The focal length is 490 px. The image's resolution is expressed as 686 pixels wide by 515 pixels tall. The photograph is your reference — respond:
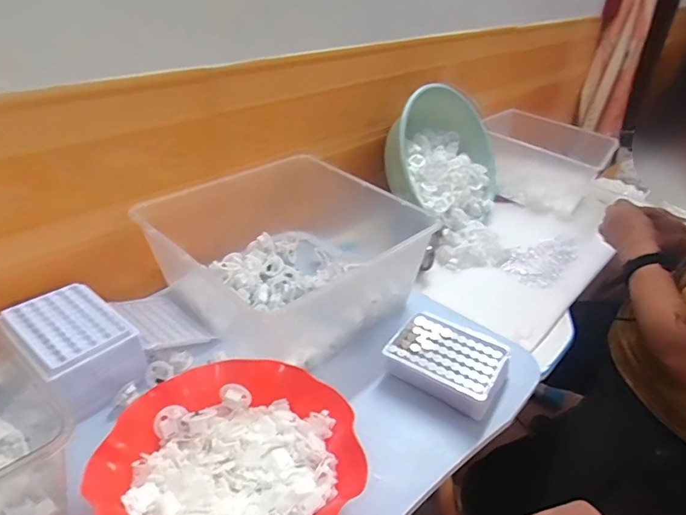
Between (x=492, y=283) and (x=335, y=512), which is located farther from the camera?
(x=492, y=283)

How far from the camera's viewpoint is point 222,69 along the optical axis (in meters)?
0.66

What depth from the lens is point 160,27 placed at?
1.44 m

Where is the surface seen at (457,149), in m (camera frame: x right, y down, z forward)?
(0.251, -0.236, 1.048)

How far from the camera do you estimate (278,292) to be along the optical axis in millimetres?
694

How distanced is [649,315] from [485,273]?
0.881 ft

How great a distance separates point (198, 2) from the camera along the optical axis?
1430mm

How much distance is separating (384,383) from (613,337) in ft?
1.61

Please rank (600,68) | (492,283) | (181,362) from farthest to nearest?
(600,68), (492,283), (181,362)

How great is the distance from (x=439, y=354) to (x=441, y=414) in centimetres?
6.9

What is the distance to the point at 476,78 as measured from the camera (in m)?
1.54

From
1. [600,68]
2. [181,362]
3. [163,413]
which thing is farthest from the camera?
[600,68]

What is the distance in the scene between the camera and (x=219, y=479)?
0.44 metres

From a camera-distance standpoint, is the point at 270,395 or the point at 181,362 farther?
the point at 181,362

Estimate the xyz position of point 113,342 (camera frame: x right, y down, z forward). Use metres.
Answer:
(-0.244, 0.090, 0.536)

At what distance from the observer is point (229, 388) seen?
506 millimetres

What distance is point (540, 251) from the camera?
94.2 centimetres

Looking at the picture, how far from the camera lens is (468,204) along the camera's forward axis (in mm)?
996

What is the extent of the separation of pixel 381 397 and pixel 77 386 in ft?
1.05

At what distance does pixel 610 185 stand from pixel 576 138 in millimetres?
500

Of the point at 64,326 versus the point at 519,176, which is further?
the point at 519,176

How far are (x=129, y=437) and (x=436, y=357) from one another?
33.1 centimetres

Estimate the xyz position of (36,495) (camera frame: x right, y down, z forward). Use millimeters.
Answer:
(-253, 198, 421)
